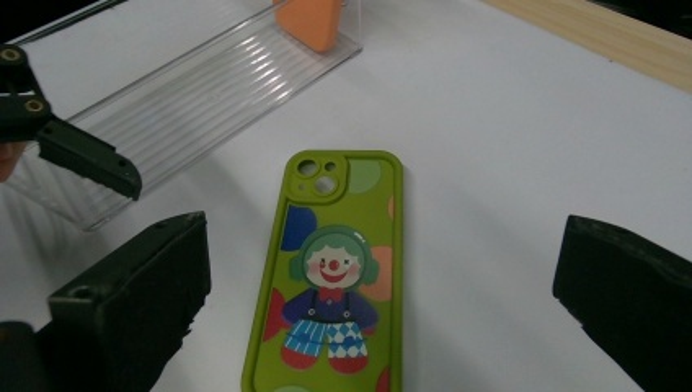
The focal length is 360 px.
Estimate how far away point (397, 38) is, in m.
0.299
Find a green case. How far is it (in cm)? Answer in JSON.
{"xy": [325, 338], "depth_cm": 17.4}
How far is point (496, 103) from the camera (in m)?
0.253
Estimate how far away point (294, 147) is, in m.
0.250
